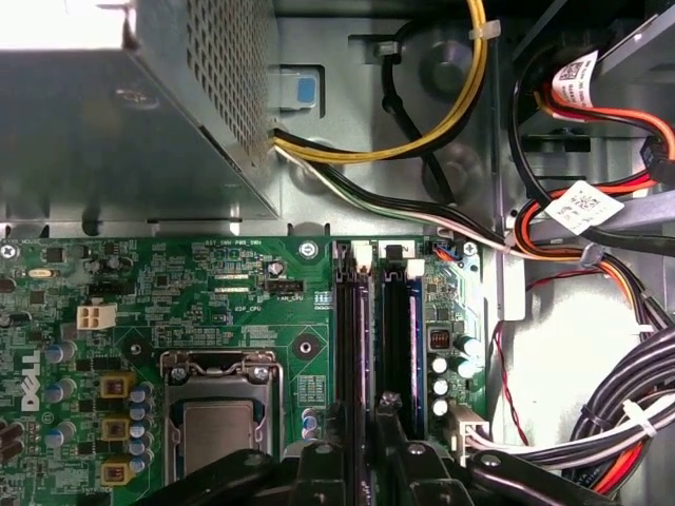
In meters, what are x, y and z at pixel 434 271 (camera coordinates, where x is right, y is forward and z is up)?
(0.044, 0.189, -0.006)

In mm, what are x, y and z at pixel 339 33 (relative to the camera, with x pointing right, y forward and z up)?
(1, 203, 111)

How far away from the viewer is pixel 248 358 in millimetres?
184

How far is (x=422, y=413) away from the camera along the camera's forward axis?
0.17 metres

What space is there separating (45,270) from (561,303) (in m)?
0.24

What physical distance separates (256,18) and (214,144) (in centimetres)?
7.6

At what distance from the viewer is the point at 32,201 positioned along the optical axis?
0.475ft

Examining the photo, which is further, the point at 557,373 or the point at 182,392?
the point at 557,373

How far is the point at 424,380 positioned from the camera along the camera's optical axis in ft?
0.55

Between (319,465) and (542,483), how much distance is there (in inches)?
1.95

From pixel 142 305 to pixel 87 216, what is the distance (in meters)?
0.05

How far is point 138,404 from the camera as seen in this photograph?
18.0 cm

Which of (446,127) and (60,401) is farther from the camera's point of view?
(60,401)

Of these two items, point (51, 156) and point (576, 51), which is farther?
point (576, 51)

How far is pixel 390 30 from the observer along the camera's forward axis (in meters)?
0.20

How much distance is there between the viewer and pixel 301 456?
10.2 cm

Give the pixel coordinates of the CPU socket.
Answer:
[216, 422]

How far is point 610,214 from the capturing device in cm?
11.2

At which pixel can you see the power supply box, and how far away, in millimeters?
[128, 117], 67 millimeters
